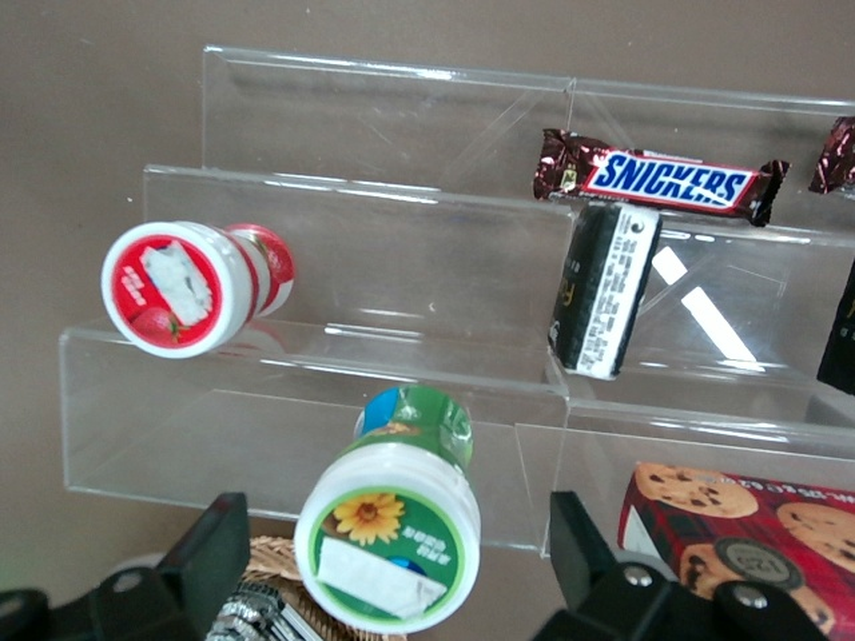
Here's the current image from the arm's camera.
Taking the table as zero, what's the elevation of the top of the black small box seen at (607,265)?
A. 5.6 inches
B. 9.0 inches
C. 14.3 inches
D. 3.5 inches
A
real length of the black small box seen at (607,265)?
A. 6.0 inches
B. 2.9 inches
B
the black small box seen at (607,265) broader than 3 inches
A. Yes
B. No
B
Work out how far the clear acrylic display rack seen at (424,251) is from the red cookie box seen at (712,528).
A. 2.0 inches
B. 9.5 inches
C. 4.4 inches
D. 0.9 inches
B
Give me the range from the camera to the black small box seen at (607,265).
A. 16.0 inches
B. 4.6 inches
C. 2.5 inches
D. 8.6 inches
D
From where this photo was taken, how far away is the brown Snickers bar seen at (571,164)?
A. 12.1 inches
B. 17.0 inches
A
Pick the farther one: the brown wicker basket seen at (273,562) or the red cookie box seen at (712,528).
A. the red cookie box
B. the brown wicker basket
B
